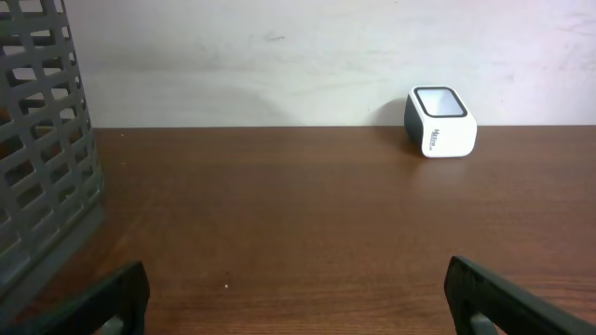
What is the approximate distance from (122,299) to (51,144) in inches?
10.57

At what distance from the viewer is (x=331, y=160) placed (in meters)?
0.508

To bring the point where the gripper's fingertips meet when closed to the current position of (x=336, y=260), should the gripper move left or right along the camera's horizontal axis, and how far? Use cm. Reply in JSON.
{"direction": "right", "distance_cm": 4.1}

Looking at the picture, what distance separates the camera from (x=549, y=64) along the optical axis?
567mm

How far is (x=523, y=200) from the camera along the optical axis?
1.340ft

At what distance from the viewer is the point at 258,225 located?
37.0 cm

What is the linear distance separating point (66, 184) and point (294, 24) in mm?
429

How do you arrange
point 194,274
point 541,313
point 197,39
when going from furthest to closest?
point 197,39 → point 194,274 → point 541,313

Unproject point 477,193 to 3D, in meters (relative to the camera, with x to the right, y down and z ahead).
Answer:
(0.252, 0.035, 0.424)

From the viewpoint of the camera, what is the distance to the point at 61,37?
27.8cm

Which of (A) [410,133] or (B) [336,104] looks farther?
(B) [336,104]

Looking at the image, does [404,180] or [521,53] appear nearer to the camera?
[404,180]

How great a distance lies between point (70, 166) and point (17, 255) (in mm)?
90

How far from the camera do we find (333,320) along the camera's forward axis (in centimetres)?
26.3

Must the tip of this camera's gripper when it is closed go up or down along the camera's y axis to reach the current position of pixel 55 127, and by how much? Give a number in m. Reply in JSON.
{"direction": "up", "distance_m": 0.071}

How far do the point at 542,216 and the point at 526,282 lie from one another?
132mm

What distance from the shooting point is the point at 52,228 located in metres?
0.283

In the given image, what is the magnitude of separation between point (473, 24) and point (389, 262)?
471mm

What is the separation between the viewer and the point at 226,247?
1.113 feet

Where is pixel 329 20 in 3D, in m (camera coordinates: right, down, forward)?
(0.054, -0.263, 0.536)

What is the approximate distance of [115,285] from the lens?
0.077 metres

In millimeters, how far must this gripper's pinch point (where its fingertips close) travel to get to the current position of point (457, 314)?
49

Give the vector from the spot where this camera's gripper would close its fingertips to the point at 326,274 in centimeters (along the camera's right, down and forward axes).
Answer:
(2.9, 7.3, 21.0)

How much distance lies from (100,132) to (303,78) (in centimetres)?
42.6

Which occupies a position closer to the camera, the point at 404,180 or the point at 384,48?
the point at 404,180

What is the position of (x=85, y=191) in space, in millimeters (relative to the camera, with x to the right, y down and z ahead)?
(-230, 25, 323)

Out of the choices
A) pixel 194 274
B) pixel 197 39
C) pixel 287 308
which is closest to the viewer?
pixel 287 308
